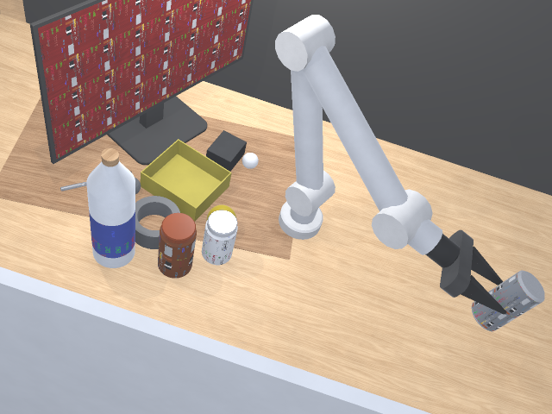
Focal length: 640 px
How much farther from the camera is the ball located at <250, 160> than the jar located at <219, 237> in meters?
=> About 0.24 m.
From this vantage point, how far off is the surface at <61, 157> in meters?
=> About 1.37 m.
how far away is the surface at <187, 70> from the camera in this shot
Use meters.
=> About 1.52 m.
